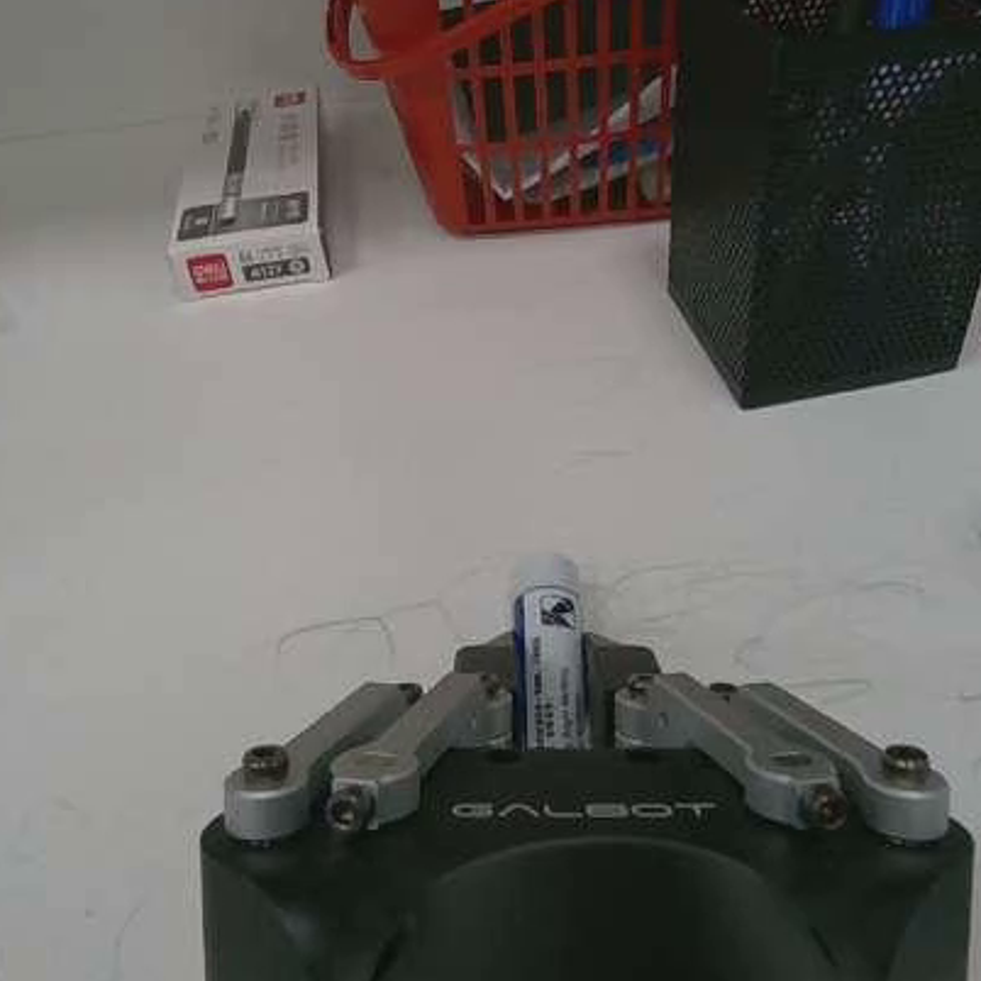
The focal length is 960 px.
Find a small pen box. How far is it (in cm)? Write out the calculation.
Location: (250, 225)
Opposite edges: (179, 196), (321, 186)
Apparent size = sqrt((321 - 179)^2 + (196 - 186)^2) = 142 px
Actual size ≈ 5.8 cm
Distance from the camera = focal length * actual size / apparent size = 960 * 5.8 / 142 = 39.2 cm
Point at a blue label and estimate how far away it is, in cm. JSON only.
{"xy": [545, 606], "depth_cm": 21.0}
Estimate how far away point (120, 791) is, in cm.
21.4
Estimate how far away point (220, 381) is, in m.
0.328
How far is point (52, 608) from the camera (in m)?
0.256
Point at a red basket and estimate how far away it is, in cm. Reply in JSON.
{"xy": [540, 50], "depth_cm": 32.1}
